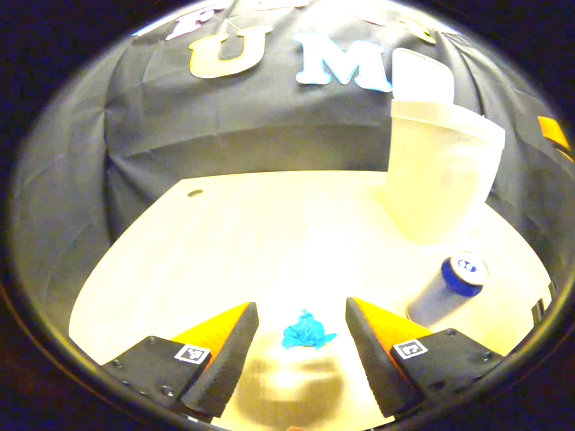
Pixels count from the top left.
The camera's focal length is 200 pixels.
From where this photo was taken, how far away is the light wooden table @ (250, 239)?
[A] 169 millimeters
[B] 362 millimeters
[B] 362 millimeters
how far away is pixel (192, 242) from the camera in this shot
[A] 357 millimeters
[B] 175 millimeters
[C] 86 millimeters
[A] 357 millimeters
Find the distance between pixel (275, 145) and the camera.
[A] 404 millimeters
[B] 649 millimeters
[B] 649 millimeters
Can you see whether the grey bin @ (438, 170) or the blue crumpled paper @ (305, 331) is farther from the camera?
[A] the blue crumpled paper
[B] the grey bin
[B] the grey bin
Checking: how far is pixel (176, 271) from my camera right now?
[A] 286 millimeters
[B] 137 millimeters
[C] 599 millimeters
[A] 286 millimeters
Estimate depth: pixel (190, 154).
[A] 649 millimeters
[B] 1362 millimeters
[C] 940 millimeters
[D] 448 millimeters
[A] 649 millimeters
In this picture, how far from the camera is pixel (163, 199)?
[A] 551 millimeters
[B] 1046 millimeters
[A] 551 millimeters
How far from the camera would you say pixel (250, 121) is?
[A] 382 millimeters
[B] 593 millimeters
[B] 593 millimeters
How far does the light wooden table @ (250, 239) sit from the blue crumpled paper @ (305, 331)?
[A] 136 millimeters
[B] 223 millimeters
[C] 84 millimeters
[B] 223 millimeters
